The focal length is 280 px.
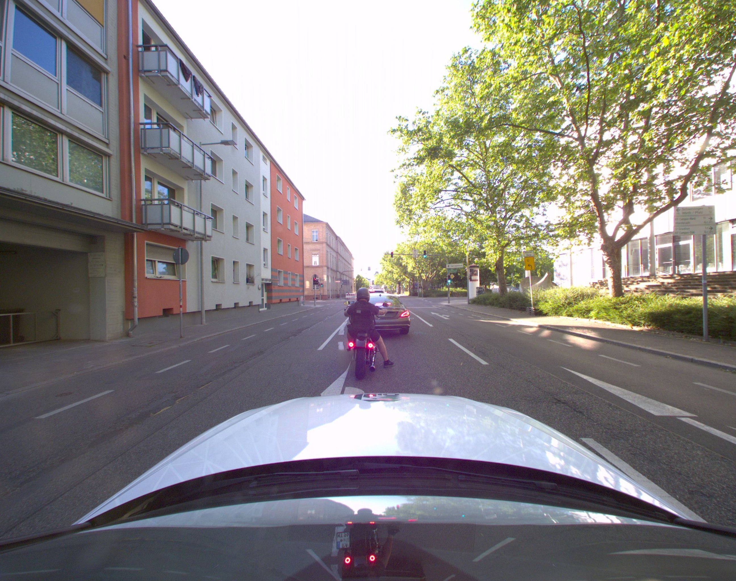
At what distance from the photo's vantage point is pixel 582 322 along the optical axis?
36.4 ft

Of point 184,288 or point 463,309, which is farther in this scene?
point 463,309

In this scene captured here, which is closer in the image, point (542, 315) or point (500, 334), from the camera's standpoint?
point (500, 334)

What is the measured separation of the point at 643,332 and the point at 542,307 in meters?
5.68

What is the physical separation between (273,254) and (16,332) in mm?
14920

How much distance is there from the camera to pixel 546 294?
15.0m

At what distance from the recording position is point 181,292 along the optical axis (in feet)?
39.3

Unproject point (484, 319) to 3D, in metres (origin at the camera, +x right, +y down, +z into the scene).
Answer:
(5.71, 1.56, 14.14)

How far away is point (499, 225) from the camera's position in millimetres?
17543

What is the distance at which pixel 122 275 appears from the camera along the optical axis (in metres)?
9.40

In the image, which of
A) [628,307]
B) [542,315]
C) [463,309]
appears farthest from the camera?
[463,309]

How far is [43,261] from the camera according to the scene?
29.8 feet

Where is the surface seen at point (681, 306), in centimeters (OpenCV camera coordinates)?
(938, 53, 839)

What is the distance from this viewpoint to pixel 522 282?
59.8 feet

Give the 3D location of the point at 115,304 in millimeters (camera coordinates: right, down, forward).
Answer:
(-8565, 523, 9150)

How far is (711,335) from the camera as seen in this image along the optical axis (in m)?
7.31

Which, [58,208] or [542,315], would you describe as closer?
[58,208]

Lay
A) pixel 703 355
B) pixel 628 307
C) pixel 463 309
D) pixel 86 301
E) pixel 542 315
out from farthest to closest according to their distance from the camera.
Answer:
pixel 463 309 → pixel 542 315 → pixel 628 307 → pixel 86 301 → pixel 703 355

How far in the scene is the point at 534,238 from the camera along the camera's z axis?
19.0 m

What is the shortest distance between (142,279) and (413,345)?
9.96m

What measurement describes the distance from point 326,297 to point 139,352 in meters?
40.8

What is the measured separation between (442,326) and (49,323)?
13.7 metres

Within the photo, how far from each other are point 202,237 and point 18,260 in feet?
17.5
